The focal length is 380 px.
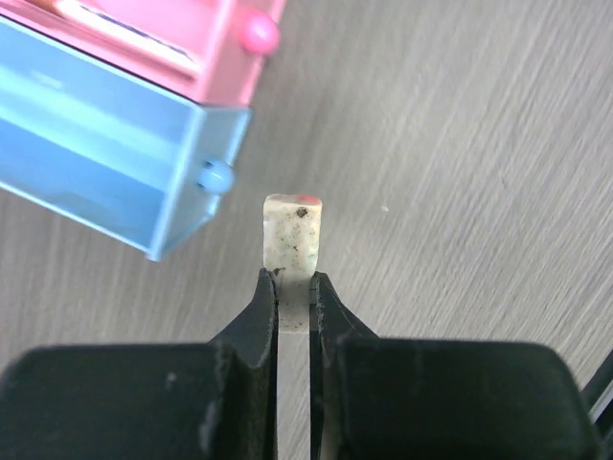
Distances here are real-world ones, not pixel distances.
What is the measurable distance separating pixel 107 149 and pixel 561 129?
0.895 feet

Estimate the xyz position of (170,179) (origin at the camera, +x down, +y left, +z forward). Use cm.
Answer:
(-3.3, 8.6, 23.8)

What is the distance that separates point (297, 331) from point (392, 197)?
4.71 inches

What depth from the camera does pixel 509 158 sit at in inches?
8.60

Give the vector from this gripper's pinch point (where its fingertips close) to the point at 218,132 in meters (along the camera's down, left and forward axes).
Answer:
(-0.067, 0.040, 0.036)

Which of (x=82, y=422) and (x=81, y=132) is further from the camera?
(x=81, y=132)

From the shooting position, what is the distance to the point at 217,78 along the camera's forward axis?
160 millimetres

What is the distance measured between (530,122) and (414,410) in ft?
0.753

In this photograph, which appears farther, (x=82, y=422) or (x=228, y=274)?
(x=228, y=274)

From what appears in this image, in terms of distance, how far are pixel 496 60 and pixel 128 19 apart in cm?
21.0

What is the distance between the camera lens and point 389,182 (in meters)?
0.229

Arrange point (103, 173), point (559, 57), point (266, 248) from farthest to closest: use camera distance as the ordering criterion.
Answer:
point (103, 173) > point (559, 57) > point (266, 248)

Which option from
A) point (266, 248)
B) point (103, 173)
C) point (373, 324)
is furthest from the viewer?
point (373, 324)

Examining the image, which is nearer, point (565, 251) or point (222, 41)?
point (222, 41)

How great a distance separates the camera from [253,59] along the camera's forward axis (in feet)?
0.666

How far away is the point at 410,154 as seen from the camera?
0.224m

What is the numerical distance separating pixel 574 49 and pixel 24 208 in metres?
0.354

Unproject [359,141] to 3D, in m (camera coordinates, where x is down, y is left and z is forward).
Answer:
(-0.054, -0.031, 0.224)

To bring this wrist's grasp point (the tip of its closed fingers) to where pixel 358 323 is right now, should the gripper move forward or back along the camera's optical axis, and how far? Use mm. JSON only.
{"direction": "back", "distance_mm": 55}

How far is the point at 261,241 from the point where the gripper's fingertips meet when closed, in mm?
102

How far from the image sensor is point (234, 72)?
0.179m

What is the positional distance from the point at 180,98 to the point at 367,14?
0.119 metres

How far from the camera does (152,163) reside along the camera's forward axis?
23.6cm

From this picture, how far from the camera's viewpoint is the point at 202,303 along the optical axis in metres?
0.264

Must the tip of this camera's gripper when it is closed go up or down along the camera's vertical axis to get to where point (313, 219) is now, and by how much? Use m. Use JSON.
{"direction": "up", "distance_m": 0.022}

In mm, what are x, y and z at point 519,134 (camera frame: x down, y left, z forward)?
(-56, -122, 215)

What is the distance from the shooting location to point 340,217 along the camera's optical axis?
238 millimetres
